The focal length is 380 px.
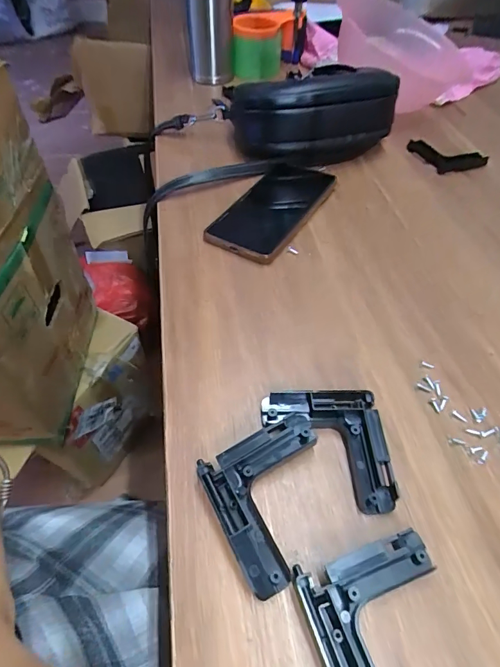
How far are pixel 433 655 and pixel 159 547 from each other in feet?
0.735

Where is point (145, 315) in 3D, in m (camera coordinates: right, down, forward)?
(-0.298, -0.052, 1.096)

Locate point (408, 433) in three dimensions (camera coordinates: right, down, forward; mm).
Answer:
(106, 67, 256)

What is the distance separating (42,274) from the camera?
0.551 meters

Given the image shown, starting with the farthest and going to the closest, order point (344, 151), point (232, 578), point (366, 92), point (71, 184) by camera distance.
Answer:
point (71, 184)
point (344, 151)
point (366, 92)
point (232, 578)

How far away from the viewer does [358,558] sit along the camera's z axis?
198 mm

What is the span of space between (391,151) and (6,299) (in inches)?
20.08

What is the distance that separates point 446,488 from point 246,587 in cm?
13.3

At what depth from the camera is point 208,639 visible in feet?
0.613

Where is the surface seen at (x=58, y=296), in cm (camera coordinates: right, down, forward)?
(-30.6, -5.9, 61.4)

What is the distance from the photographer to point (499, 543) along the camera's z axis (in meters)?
0.217

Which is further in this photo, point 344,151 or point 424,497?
point 344,151

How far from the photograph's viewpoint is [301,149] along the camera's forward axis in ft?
1.441

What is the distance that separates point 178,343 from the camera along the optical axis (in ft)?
0.985

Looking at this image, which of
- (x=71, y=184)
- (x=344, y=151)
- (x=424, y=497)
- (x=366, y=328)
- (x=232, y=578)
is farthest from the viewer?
(x=71, y=184)

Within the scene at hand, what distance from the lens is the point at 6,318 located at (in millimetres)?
463

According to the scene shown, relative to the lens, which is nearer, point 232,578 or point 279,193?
point 232,578

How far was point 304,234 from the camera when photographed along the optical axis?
1.257 ft

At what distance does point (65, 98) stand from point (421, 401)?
63.46 inches

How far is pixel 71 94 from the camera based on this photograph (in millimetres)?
1323

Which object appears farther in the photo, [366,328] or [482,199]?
[482,199]

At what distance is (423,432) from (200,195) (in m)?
0.321

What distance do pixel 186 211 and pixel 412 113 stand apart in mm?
387
